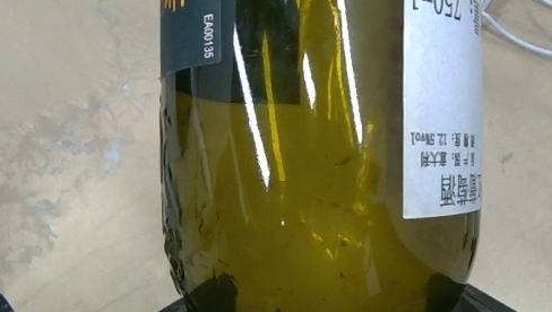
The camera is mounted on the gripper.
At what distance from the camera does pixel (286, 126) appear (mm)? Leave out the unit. 87
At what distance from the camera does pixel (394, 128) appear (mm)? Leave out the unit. 88
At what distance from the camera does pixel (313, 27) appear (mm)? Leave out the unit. 86
